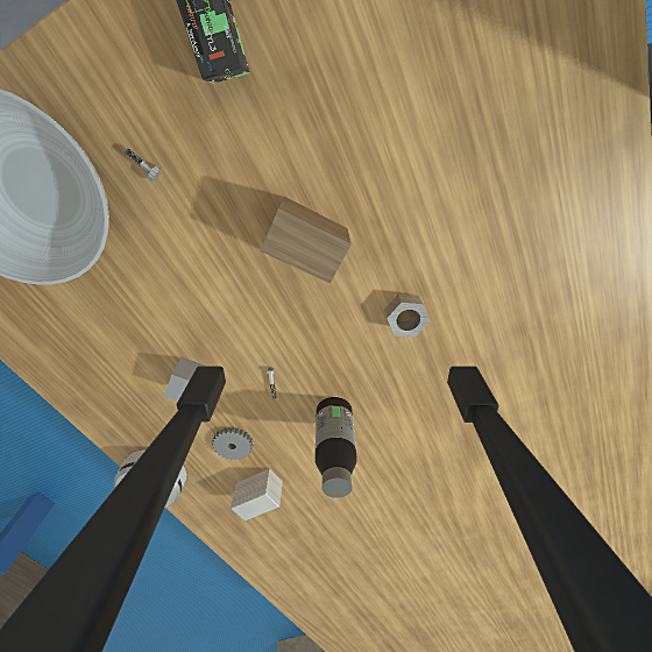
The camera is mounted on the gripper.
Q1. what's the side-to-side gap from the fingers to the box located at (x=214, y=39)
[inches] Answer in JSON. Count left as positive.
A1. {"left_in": 3.3}

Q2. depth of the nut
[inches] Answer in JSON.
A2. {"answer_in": 15.3}

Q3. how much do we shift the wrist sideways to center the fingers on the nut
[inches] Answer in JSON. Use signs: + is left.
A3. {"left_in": -3.2}

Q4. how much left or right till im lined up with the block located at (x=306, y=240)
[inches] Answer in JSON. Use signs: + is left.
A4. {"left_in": 0.9}

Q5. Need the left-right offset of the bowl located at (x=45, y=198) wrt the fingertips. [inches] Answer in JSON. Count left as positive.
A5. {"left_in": 10.3}

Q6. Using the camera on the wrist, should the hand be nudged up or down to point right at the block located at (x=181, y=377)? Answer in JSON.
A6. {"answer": "down"}

